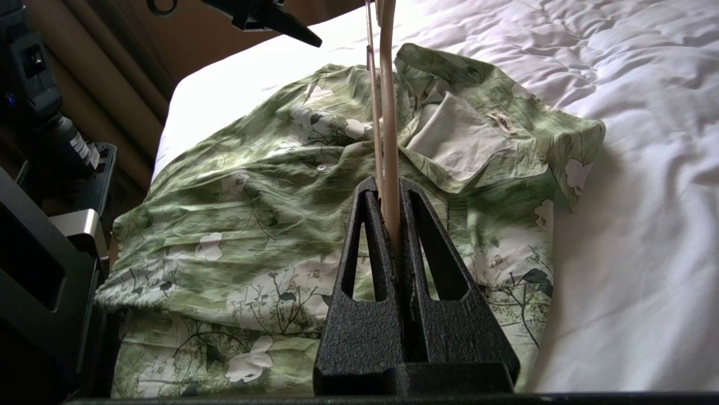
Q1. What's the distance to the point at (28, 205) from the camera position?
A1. 41.0 centimeters or so.

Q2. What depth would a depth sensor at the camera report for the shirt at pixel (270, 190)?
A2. Somewhere near 45.4 centimeters.

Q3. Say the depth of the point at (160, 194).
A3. Estimated at 53.3 centimeters.

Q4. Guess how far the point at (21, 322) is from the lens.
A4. It's roughly 35.4 centimeters from the lens.

